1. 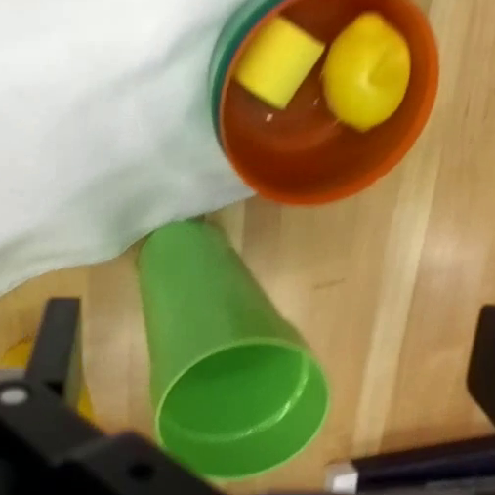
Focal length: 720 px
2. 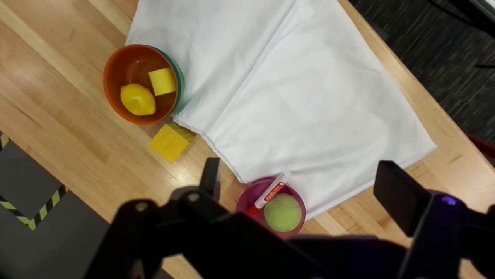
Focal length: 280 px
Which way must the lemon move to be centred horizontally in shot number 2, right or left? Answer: right
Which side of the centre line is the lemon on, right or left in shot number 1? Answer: right
